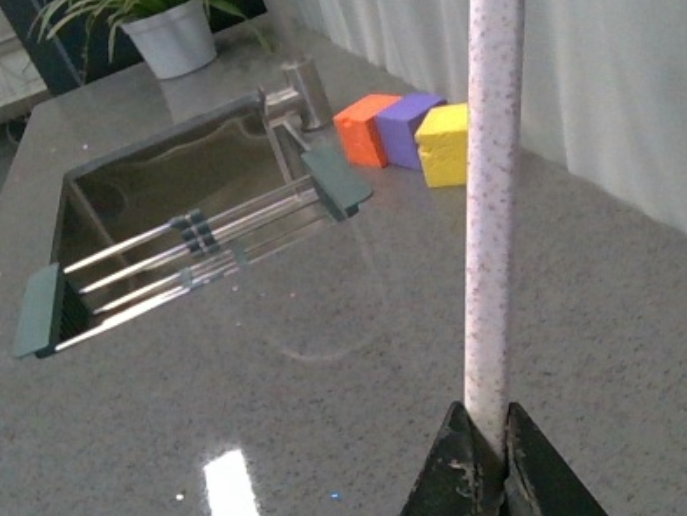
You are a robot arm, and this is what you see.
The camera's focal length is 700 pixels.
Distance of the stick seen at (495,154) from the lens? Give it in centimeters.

8.0 cm

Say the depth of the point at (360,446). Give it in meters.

0.434 m

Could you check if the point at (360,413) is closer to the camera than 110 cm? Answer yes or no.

yes

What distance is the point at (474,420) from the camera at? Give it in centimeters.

9.1 cm

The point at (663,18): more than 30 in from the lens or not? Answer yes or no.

no

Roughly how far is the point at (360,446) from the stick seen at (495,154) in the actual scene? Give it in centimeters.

37.7 cm

